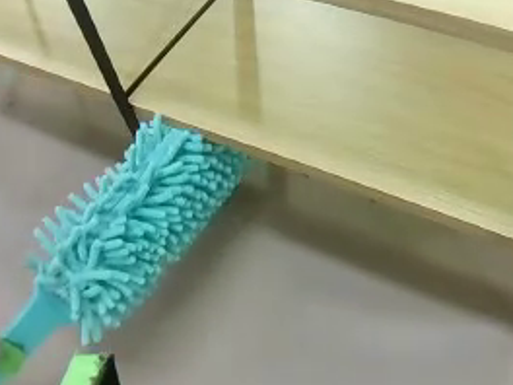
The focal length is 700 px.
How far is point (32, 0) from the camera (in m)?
0.734
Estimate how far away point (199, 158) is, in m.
0.583
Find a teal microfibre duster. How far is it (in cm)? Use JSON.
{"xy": [109, 244], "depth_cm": 52.5}
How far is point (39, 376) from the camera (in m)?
0.635
